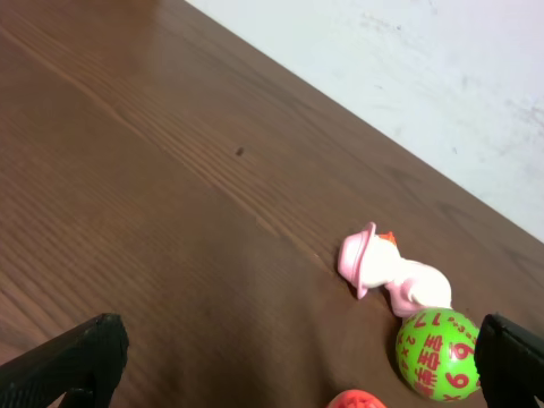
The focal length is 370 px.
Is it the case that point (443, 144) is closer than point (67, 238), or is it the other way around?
point (67, 238)

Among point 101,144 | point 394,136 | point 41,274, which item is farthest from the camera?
point 394,136

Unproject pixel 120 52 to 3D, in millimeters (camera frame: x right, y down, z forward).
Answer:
(-182, -183, 455)

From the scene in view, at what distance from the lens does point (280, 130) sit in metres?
0.47

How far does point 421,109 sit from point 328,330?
16.07 inches

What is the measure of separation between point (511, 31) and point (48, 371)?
57.9 cm

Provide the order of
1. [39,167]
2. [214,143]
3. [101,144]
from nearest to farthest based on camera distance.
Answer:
[39,167] < [101,144] < [214,143]

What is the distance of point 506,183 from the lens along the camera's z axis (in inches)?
21.41

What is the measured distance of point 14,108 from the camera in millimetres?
324

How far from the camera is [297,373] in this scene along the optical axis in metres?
0.25

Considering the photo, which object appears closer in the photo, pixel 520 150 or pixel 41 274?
pixel 41 274

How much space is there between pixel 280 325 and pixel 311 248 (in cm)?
9.1

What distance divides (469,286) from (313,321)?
0.727 ft

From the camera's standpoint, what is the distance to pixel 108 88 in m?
0.39

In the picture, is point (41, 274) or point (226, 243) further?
point (226, 243)

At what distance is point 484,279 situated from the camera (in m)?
0.42

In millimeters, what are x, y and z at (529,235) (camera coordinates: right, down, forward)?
(413, 50, 560)

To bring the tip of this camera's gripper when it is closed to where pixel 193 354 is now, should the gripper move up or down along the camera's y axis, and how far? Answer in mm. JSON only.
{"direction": "down", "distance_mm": 61}

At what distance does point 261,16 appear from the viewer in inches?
23.90

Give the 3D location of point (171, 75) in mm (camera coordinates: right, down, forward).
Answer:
(-124, -160, 465)

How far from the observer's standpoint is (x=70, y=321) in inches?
8.76

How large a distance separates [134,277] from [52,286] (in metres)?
0.05

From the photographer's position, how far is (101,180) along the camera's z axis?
305 mm

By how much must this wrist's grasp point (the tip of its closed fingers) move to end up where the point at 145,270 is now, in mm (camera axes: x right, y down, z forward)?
(-94, 13, 170)

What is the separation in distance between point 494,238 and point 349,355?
1.146 ft

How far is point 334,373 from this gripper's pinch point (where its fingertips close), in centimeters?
19.5

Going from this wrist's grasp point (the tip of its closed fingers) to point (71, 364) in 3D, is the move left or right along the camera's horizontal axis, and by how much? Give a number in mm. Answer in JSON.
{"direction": "left", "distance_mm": 47}
